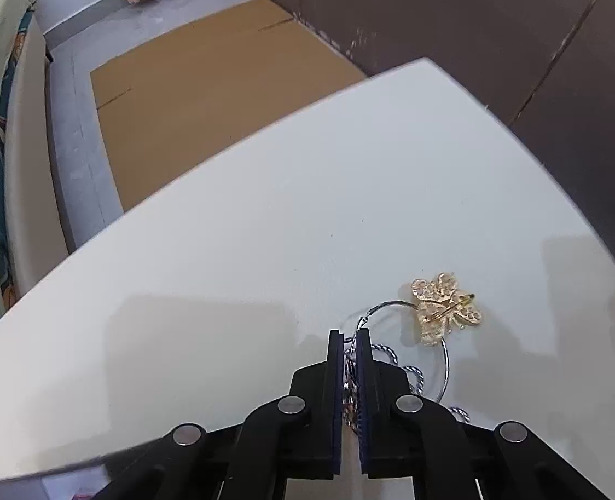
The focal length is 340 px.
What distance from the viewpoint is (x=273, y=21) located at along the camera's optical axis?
92.8cm

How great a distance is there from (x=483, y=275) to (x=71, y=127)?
1085 millimetres

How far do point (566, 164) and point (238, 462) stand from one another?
2.093 feet

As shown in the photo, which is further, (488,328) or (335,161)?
(335,161)

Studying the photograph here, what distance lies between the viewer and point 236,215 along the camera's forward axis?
169 millimetres

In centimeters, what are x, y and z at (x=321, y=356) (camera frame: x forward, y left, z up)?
(14.5, -0.6, -4.7)

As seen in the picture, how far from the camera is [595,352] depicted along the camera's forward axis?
13.7 cm

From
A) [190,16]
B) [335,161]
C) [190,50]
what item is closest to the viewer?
[335,161]

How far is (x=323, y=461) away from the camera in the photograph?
6.7 centimetres

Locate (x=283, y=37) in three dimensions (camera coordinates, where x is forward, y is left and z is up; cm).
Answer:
(88.9, 9.0, 65.0)

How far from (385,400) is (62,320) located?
170 millimetres

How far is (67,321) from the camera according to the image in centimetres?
14.8

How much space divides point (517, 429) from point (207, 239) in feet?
0.498

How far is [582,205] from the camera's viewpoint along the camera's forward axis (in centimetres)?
45.3

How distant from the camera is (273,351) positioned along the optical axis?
146mm

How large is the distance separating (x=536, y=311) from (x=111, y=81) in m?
1.175

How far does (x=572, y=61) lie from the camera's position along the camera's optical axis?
1.101 ft

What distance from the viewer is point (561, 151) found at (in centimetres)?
44.7

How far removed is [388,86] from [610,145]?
446 millimetres

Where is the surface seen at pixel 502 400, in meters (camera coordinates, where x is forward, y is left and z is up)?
(0.135, -0.094, -0.075)

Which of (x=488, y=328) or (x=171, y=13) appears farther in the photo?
(x=171, y=13)

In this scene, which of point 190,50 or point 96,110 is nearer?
point 96,110

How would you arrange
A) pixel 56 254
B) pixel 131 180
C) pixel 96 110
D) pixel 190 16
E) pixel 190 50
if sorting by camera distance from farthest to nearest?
1. pixel 190 16
2. pixel 190 50
3. pixel 96 110
4. pixel 131 180
5. pixel 56 254
